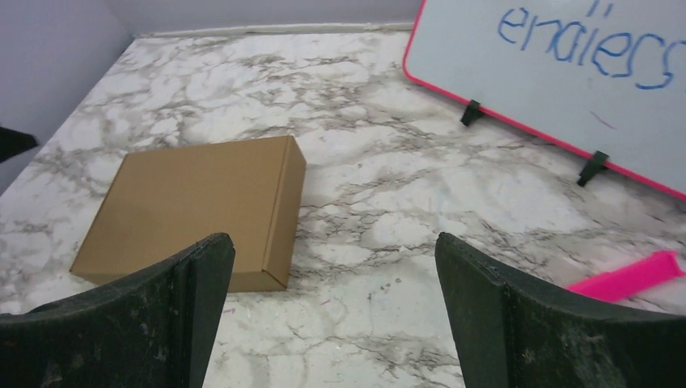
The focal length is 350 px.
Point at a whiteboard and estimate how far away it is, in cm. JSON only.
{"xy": [570, 66], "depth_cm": 37.4}
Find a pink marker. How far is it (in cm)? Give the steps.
Pixel: (613, 286)
Edge pixels: (621, 269), (632, 295)
Apparent span = √((632 - 621)² + (295 - 269)²) = 28 px
Real span ≈ 2.5 cm
Depth = focal length · real span / apparent span = 350 · 2.5 / 28 = 31.2 cm
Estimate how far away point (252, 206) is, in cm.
40.3
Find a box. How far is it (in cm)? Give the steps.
Pixel: (192, 191)
Edge pixels: (101, 205), (297, 216)
Apparent span = √((297 - 101)² + (216 - 205)²) = 196 px
Real span ≈ 26.5 cm
Depth = focal length · real span / apparent span = 350 · 26.5 / 196 = 47.3 cm
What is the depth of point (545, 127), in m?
0.402
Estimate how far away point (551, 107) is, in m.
0.394
